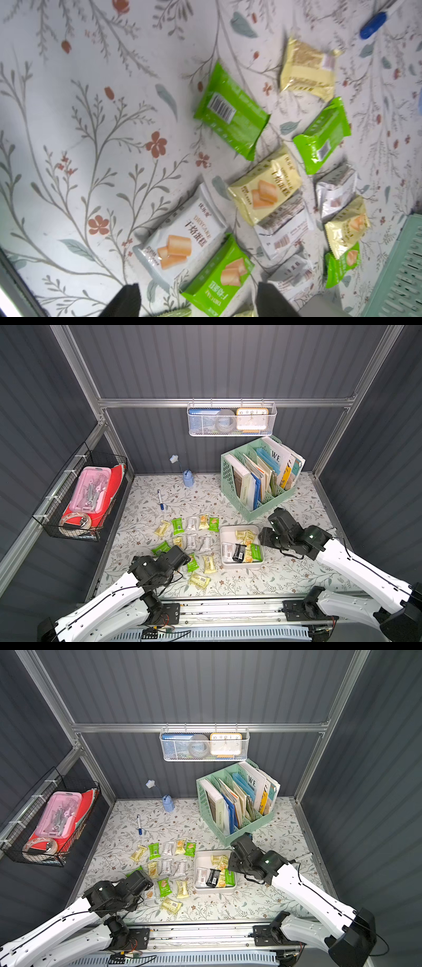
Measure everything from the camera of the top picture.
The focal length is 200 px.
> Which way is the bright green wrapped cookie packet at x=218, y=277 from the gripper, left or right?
right
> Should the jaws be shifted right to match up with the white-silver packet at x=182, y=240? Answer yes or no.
no
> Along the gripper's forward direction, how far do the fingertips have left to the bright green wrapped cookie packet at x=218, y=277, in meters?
roughly 0.079 m
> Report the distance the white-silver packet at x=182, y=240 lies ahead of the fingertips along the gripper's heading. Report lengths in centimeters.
roughly 7.8 cm
